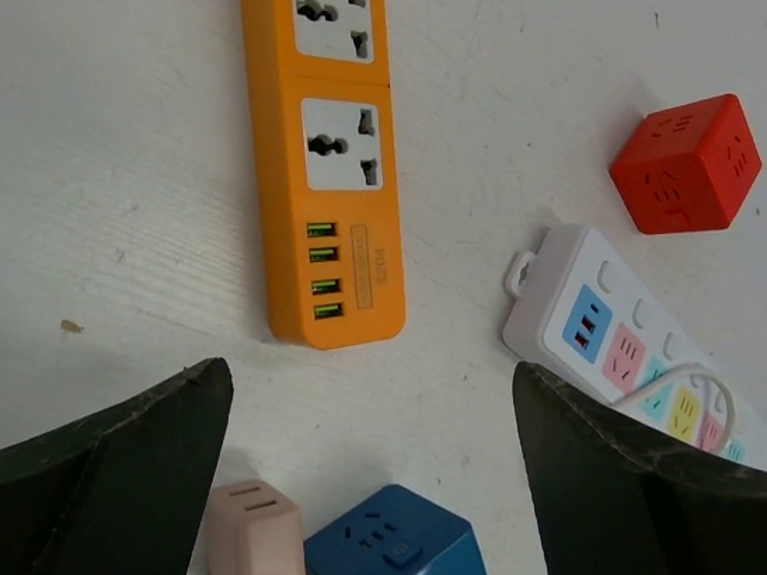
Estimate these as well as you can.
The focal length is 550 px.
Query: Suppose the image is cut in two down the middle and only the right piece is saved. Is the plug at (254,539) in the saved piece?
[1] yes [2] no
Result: 2
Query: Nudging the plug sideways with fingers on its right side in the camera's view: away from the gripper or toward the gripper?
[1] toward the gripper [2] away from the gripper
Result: 2
